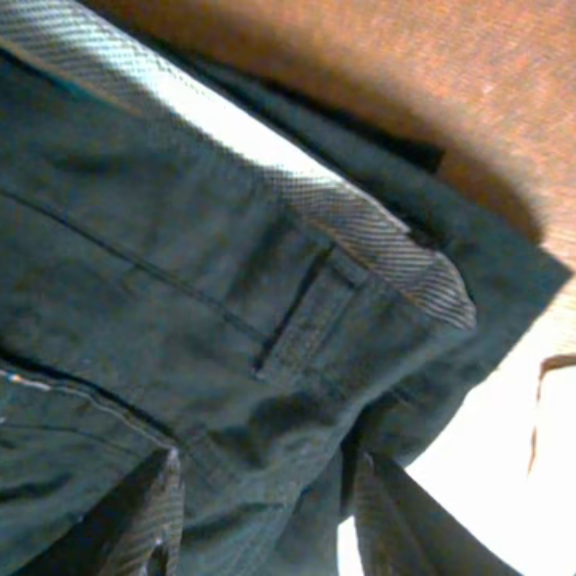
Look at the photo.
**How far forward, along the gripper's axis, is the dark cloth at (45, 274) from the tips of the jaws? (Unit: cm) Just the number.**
10.0

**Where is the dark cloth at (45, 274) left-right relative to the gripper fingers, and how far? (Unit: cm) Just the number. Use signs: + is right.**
-8.1

